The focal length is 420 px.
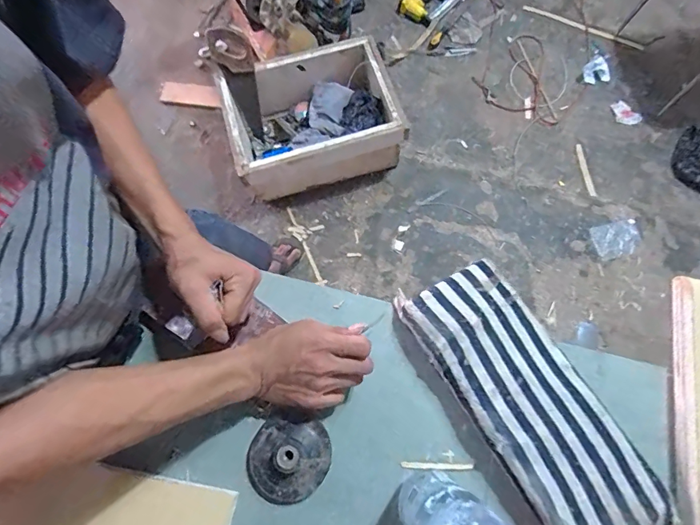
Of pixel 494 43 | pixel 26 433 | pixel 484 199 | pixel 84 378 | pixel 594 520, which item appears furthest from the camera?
pixel 494 43

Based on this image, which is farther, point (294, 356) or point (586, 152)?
point (586, 152)

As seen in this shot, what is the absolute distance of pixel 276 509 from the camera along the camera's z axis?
17.50 inches

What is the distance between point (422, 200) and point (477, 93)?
537mm

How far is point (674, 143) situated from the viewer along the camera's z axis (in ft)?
4.86

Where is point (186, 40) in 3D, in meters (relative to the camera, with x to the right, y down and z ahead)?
(-0.662, -0.901, 1.717)

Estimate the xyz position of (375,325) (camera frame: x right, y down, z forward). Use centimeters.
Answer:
(3.1, 7.4, 50.0)

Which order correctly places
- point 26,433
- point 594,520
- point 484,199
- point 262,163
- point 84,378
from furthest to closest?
point 484,199, point 262,163, point 594,520, point 84,378, point 26,433

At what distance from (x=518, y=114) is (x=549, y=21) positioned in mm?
496

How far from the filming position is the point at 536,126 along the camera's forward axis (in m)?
1.54

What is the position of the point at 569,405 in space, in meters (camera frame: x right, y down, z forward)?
(0.233, 0.152, 0.439)

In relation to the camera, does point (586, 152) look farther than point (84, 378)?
Yes

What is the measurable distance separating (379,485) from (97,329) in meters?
0.31

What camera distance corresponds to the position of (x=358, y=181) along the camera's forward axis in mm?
1481

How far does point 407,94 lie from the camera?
5.414 feet

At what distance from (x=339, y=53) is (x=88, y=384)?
1324 millimetres

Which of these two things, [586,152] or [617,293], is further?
[586,152]

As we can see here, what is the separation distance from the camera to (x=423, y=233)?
4.606ft

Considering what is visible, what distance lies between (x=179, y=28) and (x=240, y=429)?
1809 millimetres

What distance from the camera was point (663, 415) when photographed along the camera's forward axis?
18.42 inches

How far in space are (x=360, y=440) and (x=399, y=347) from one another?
0.11m

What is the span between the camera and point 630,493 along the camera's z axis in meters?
0.41

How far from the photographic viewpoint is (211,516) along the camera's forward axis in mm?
443
